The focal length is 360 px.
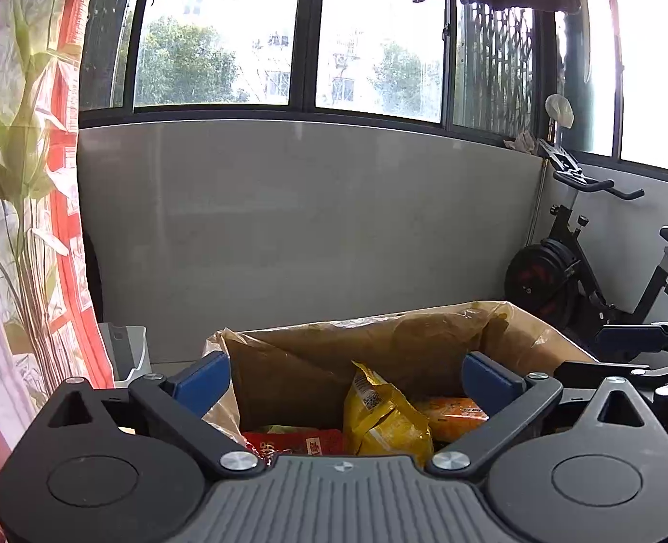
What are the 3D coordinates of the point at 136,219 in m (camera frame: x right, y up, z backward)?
(-0.737, 0.192, -1.195)

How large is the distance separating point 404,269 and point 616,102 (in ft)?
4.989

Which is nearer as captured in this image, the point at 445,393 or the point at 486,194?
the point at 445,393

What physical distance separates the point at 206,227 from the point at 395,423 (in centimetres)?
120.6

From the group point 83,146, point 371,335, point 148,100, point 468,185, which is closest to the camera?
point 371,335

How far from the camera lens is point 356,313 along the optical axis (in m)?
1.653

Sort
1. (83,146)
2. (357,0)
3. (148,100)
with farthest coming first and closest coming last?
(357,0), (148,100), (83,146)

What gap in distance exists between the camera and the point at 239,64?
50.20 inches

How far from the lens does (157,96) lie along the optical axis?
1198mm

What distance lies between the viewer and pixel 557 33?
1.548 metres

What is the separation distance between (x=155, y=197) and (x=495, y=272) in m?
1.717

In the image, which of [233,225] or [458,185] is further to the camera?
[458,185]

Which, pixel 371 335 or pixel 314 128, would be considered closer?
pixel 371 335

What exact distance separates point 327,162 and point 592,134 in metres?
1.526

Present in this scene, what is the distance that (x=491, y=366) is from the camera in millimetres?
113

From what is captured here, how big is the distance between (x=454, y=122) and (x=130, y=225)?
5.202ft

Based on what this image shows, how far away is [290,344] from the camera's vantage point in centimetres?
31.3

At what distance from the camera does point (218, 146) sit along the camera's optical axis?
122.9 cm

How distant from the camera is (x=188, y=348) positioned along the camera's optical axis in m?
1.418

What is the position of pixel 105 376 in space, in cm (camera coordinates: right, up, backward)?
(-49.4, -22.6, -64.4)

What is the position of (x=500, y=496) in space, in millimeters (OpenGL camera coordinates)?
(28, -38, -47)

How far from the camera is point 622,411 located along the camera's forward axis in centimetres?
6.7

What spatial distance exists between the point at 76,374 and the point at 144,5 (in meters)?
1.401
